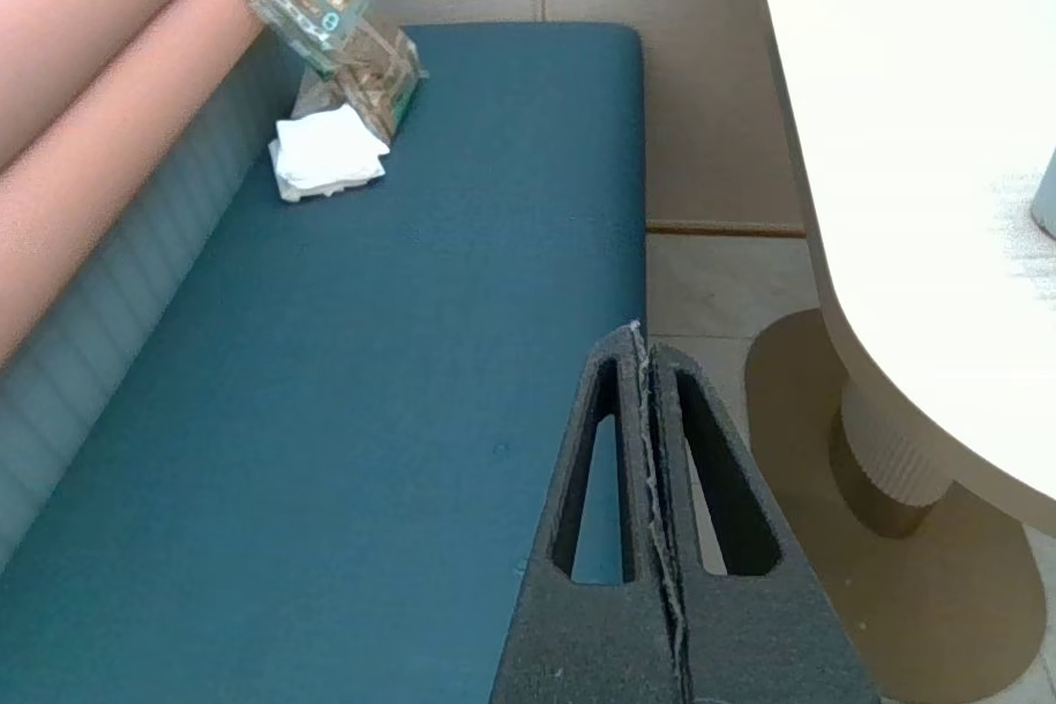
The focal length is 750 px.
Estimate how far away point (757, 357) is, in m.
1.381
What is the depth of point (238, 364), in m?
0.788
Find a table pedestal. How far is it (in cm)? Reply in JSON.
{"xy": [918, 552], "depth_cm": 111.3}
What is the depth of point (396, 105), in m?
1.081
